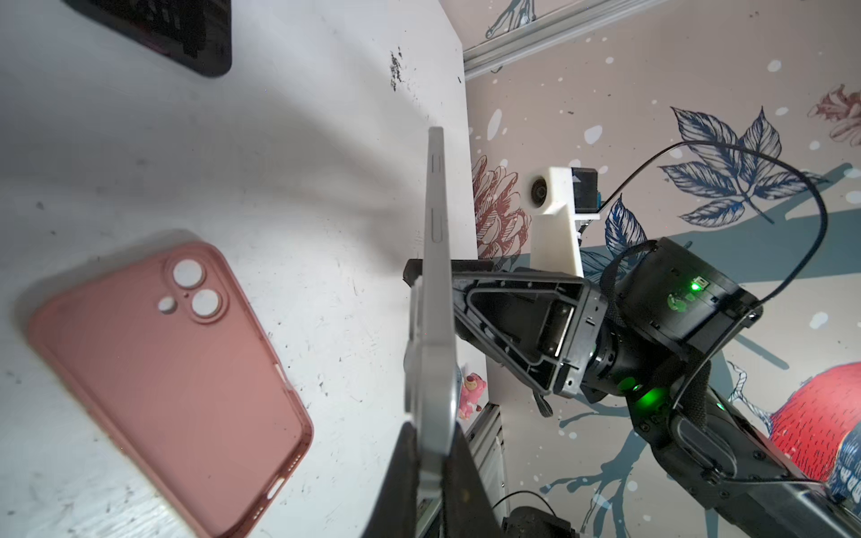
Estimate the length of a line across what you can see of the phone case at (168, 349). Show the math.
Actual size ≈ 15.2 cm
Edges: (106, 276), (282, 484)
Size in pixels = √((282 - 106)² + (484 - 276)²) = 272 px
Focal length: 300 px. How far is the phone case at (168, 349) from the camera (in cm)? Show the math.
Depth = focal length · actual size / size in pixels = 300 · 15.2 / 272 = 16.8 cm
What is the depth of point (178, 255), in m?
0.160
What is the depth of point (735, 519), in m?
0.212
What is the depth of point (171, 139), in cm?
16.3
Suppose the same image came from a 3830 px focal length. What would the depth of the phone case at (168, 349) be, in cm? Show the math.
Depth = focal length · actual size / size in pixels = 3830 · 15.2 / 272 = 214.0 cm
